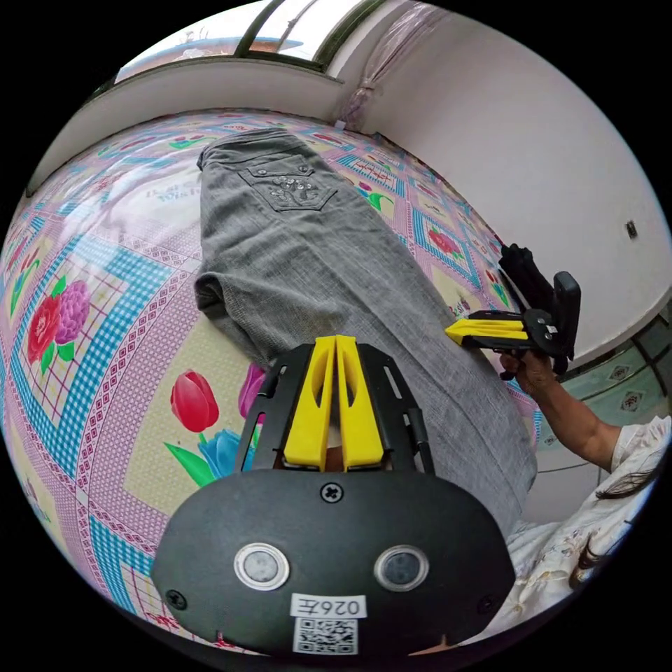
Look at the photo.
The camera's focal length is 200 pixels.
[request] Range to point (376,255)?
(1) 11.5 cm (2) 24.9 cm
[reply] 2
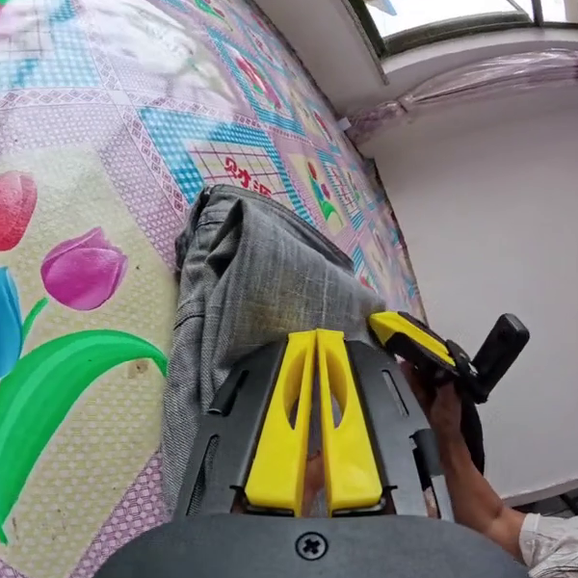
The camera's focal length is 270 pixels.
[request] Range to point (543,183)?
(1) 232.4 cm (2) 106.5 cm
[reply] 2
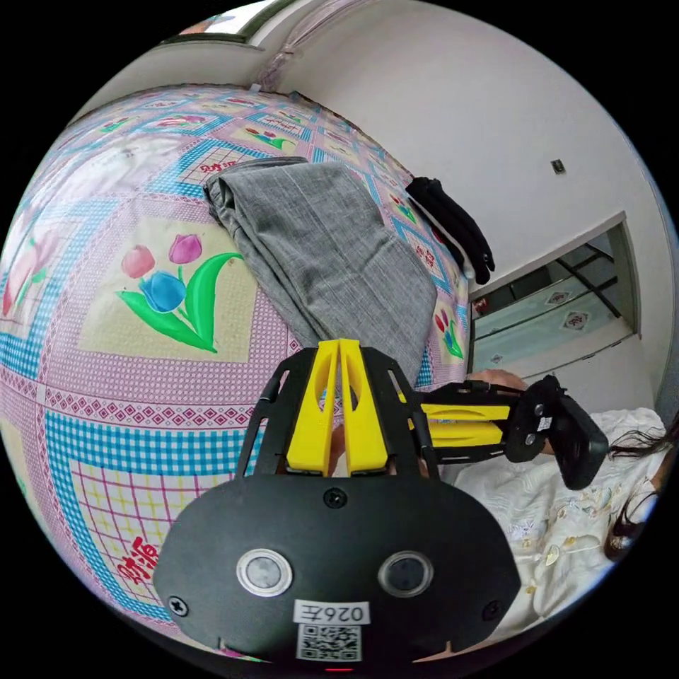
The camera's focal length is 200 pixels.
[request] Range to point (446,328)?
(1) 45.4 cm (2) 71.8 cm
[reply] 1
